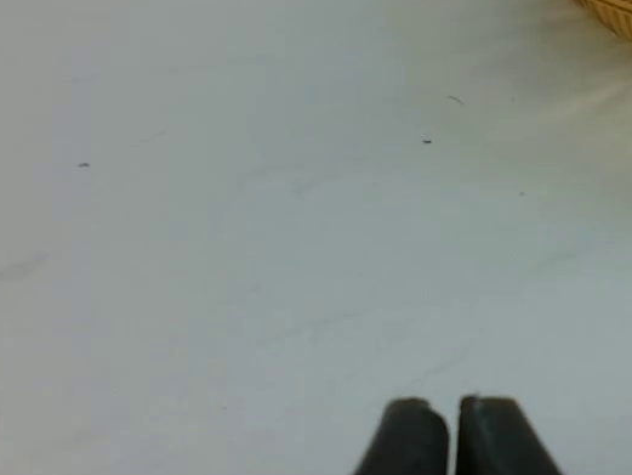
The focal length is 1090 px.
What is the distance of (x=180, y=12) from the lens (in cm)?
44.2

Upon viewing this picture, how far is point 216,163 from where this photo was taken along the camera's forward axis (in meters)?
0.366

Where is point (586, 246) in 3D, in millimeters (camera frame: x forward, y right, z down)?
(304, 76, 2)

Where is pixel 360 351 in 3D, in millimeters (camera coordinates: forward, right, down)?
(293, 12, 30)

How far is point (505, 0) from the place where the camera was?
40.3 centimetres

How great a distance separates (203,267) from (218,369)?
0.134 ft

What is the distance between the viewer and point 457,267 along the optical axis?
0.308 m

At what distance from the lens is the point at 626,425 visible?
25.8cm

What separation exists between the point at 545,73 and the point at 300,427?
6.22 inches

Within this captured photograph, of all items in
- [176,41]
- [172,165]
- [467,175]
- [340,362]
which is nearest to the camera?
[340,362]

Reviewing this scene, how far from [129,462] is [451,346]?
3.41 inches

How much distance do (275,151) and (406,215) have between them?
0.058 m

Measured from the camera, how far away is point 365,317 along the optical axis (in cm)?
30.1

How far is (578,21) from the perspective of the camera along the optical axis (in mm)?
385

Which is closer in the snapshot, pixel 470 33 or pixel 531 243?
pixel 531 243

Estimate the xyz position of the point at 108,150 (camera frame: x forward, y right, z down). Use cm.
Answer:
(38.3, -7.0, -3.0)

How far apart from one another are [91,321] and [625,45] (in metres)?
0.198

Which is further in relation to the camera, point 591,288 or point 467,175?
point 467,175

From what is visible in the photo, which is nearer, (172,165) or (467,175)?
(467,175)

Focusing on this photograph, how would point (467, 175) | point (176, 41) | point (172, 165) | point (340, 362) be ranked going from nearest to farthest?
point (340, 362)
point (467, 175)
point (172, 165)
point (176, 41)

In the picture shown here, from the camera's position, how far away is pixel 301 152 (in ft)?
1.185

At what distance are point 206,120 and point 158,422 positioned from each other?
12.8cm

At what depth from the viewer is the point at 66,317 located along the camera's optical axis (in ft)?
1.071
